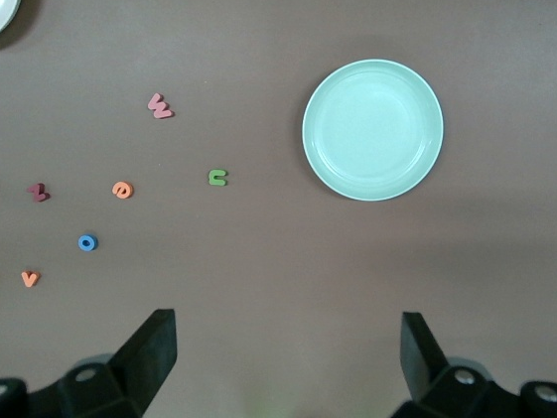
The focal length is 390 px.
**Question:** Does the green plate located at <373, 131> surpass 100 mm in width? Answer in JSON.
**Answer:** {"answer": true}

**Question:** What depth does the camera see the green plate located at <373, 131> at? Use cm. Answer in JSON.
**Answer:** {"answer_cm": 55.7}

